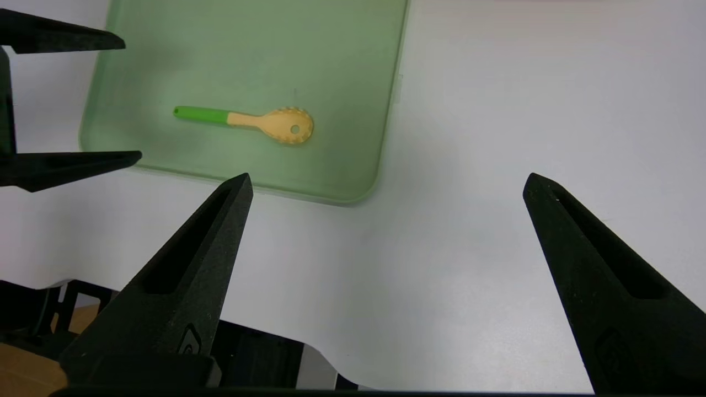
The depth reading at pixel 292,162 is 38 cm.
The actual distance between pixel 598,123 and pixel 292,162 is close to 30 cm.
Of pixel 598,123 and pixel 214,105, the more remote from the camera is pixel 214,105.
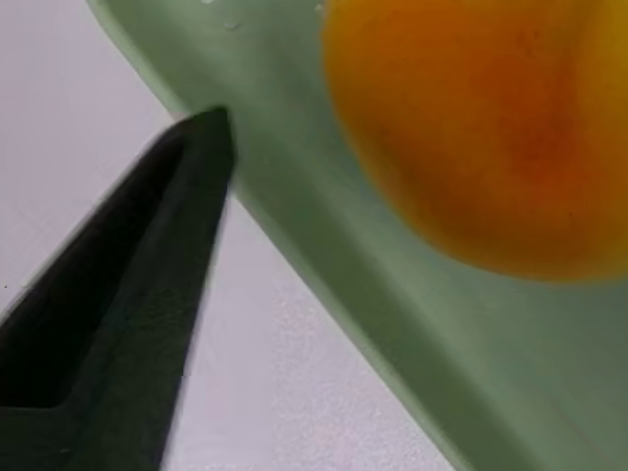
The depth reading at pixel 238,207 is 17 cm.
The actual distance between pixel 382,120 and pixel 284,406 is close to 8 cm.
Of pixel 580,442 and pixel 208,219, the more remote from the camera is pixel 580,442.
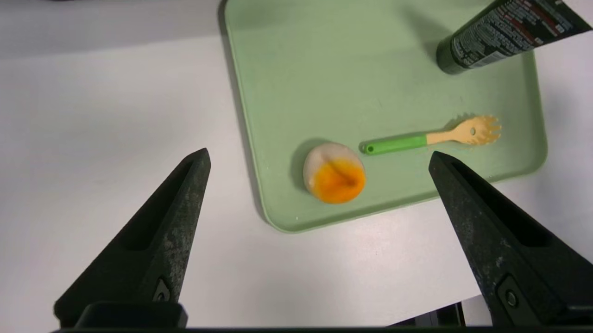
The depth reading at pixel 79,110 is 29 cm.
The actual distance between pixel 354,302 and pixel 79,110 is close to 36 cm.
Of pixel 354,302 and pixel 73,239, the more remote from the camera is pixel 354,302.
